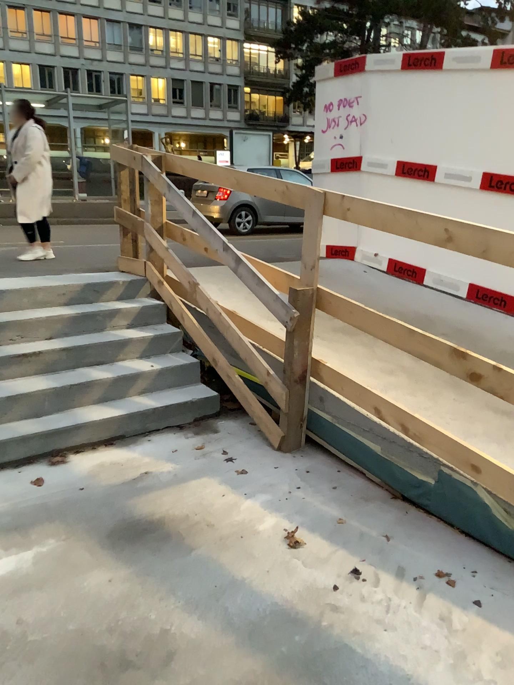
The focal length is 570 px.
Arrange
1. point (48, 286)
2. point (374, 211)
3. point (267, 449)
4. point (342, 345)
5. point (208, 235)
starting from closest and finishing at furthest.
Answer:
1. point (374, 211)
2. point (267, 449)
3. point (208, 235)
4. point (342, 345)
5. point (48, 286)

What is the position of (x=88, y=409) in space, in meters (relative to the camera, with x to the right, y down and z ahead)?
(-1.06, 0.47, 3.58)

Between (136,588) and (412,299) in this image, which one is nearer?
(136,588)

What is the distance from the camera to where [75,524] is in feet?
8.73

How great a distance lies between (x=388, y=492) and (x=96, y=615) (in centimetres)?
151

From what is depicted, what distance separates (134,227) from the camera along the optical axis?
4.63 metres

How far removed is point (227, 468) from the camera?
10.5 feet

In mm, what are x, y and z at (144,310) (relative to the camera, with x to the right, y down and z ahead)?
(-873, -193, 4453)

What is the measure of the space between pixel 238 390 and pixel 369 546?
4.83ft

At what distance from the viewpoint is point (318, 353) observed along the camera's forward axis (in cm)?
383

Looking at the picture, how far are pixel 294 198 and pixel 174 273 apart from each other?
1422mm

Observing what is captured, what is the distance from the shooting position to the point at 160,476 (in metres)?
3.12

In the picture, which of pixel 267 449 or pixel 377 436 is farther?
pixel 267 449

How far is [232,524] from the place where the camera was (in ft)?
8.72

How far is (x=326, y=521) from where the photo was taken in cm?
266

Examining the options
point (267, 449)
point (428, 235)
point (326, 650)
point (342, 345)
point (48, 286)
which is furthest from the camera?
point (48, 286)

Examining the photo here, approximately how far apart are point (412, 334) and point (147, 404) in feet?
6.17

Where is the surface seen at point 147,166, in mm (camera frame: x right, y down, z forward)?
(-817, -1271, 4270)

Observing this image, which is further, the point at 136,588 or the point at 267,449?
the point at 267,449

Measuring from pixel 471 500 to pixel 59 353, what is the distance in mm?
2726

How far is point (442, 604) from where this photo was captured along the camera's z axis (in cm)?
212

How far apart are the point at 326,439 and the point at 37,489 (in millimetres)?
1595

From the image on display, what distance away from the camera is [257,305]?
14.7 ft
